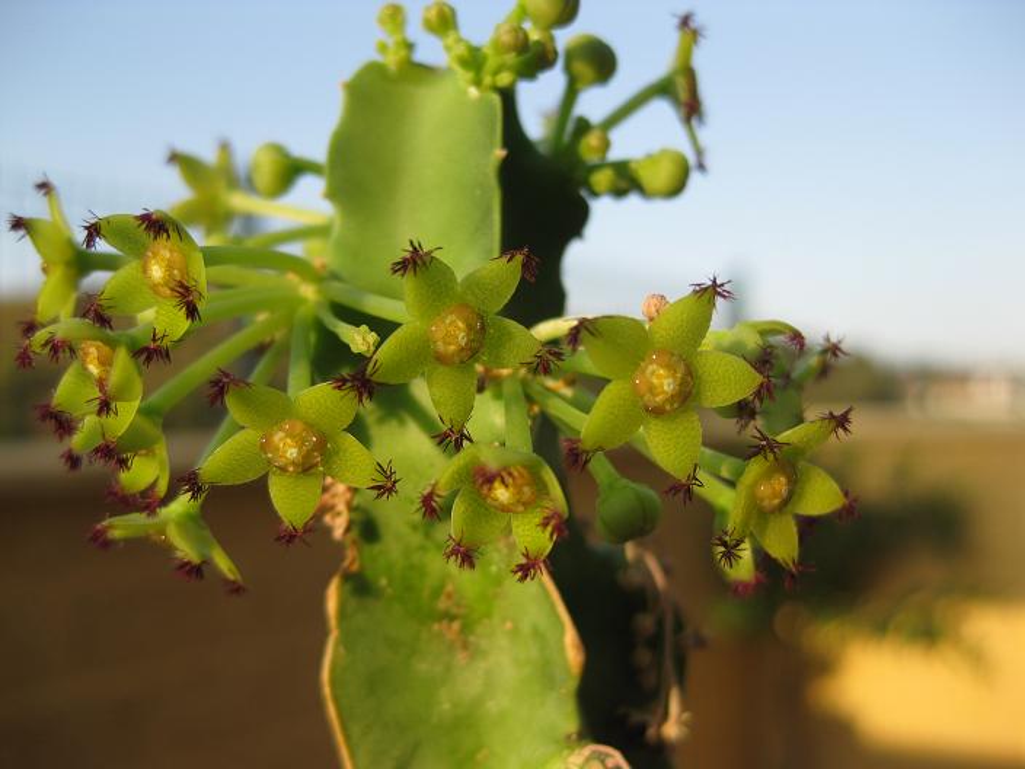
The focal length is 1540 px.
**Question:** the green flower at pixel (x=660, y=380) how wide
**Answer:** Around 1.4 cm across.

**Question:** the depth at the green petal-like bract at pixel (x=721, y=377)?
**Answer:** Somewhere near 11.3 cm.

